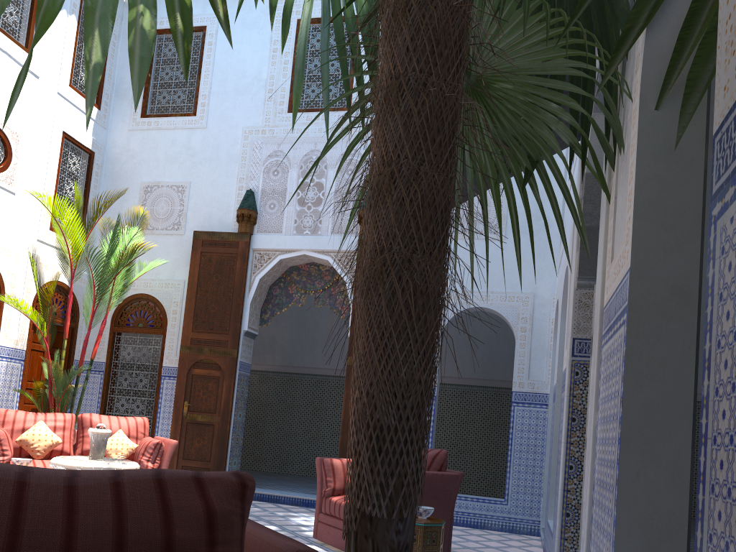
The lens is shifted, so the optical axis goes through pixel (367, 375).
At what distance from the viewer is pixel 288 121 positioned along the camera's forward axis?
6.16 metres

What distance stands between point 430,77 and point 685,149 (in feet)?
2.64

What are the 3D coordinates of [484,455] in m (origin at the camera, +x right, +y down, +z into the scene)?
(1.42, 0.97, 7.63)

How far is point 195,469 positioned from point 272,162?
3.06 metres

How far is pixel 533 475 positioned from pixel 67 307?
4179 mm

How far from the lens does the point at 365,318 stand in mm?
1000

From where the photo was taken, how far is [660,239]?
1467 millimetres

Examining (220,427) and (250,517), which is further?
(220,427)

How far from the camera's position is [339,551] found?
388 cm

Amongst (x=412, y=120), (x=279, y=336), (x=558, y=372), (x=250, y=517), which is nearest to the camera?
(x=412, y=120)

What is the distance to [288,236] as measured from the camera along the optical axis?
601cm

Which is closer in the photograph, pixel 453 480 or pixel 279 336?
pixel 453 480

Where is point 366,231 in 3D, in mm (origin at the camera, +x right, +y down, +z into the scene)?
(-2, -236, 1027)

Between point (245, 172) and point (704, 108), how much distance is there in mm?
5317

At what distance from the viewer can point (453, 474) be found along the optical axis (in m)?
3.82

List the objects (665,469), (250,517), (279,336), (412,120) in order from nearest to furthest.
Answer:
1. (412,120)
2. (665,469)
3. (250,517)
4. (279,336)

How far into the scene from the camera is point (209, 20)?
6481 millimetres

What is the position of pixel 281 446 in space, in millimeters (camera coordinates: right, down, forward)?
(-1134, 933, 8245)

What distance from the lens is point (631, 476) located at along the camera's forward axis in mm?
1428

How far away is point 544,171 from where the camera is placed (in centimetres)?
212

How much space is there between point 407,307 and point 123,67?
703 centimetres

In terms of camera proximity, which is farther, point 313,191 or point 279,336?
point 279,336

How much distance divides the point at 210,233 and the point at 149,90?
1920 mm
